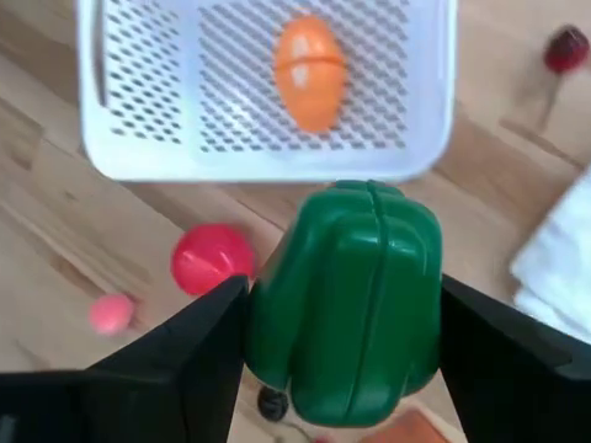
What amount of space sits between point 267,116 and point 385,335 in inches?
8.76

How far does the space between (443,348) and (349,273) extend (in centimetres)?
3.2

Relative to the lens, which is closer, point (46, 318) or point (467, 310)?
point (467, 310)

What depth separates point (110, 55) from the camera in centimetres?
23.5

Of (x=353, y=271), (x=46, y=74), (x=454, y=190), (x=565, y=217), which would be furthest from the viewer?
(x=46, y=74)

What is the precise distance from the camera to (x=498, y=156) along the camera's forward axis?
0.778 feet

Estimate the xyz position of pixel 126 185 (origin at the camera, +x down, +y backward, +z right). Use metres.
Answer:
(-0.029, -0.323, -0.135)

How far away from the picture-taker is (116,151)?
237 millimetres

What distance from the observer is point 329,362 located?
0.082 meters

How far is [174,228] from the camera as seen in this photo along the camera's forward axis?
12.28 inches

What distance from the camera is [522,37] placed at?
0.748 ft

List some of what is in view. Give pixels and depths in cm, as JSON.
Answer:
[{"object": "green toy vegetable", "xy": [346, 303], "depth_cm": 8.0}, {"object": "tupperware", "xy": [262, 158], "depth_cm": 28.2}]

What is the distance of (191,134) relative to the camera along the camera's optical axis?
29.7 centimetres

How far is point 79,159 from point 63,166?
19 mm

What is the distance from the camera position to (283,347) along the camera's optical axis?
86 mm

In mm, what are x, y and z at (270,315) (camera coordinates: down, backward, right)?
(21, -87, -5)

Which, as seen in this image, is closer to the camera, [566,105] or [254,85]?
[566,105]

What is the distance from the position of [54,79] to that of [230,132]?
0.172 meters
